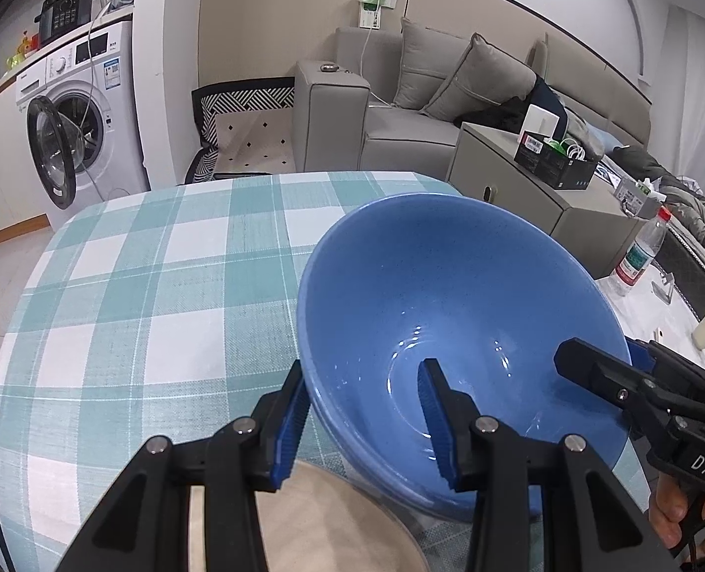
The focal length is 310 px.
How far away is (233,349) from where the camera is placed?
240 mm

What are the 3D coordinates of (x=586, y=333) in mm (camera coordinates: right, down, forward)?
(136, 28, 137)

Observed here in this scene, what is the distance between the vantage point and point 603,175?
2.283 feet

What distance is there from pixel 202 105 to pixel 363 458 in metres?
1.719

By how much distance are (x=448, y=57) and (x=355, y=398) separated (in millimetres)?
1504

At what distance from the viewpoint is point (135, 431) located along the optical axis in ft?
0.565

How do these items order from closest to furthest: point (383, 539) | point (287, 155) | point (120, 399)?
point (383, 539) < point (120, 399) < point (287, 155)

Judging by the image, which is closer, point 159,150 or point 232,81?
point 159,150

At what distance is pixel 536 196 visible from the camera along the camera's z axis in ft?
1.698

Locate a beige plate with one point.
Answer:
(319, 543)

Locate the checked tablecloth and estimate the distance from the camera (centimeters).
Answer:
[145,275], 28.2 centimeters

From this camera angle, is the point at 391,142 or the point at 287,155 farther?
the point at 287,155

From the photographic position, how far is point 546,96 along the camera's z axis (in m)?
0.980

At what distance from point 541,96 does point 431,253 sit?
142.6 centimetres

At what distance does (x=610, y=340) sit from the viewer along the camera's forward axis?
0.122 m

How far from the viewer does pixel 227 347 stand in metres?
0.240

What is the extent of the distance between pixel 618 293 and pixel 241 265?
29.24 inches

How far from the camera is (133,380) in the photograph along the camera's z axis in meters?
0.202

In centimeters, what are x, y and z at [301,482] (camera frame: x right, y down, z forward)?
(-3.1, 11.4, 14.8)
